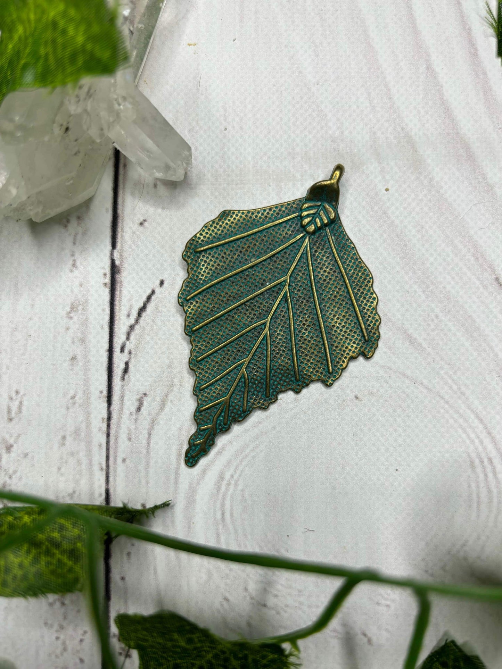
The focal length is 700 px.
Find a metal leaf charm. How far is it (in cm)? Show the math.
Position in the image: (272, 306)
Edges: (189, 464), (342, 167)
Span in the image = √((342 − 189)² + (464 − 167)²) = 334 px
True span ≈ 8.2 cm
Distance from the camera = focal length × true span ÷ span in the image = 700 × 8.2 ÷ 334 = 17.2 cm
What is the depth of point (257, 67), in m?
0.178
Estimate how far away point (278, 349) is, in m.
0.173
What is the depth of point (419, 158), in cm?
17.4
